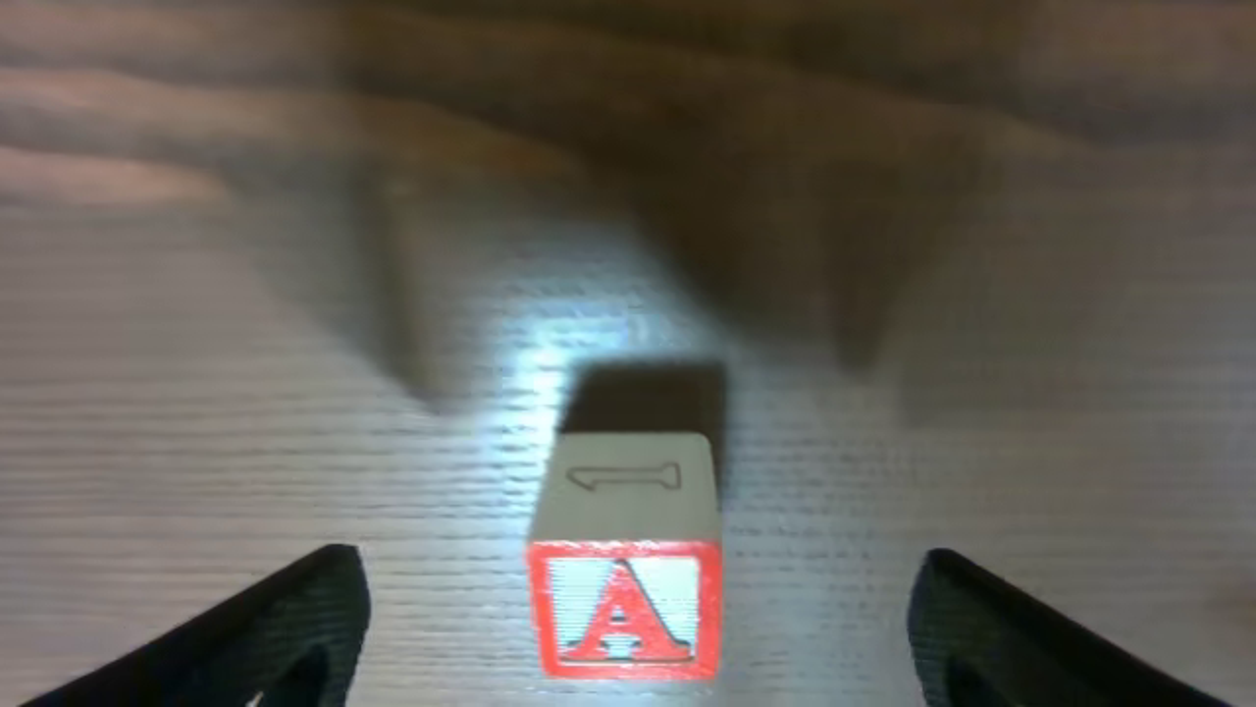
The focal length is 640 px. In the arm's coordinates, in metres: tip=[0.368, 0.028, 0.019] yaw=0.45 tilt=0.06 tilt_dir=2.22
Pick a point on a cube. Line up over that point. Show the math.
Cube: pixel (623, 570)
Where the gripper would land: (626, 580)
Error right in the picture ≈ 0.000 m
Error up in the picture ≈ 0.004 m
Picture right, in the arm's axes = (cos(yaw), sin(yaw)) = (cos(0.45), sin(0.45)) = (0.900, 0.435)
Picture up, in the arm's axes = (-sin(yaw), cos(yaw)) = (-0.435, 0.900)
Move = error right * picture right + error up * picture up = 0.000 * (0.900, 0.435) + 0.004 * (-0.435, 0.900) = (-0.002, 0.004) m
Target = tip + move = (0.368, 0.028) + (-0.002, 0.004) = (0.366, 0.032) m
Length of the move = sqrt((-0.002)^2 + 0.004^2) = 0.004 m
Lined up to begin with (within 0.02 m)? 0.004 < 0.02, so yes
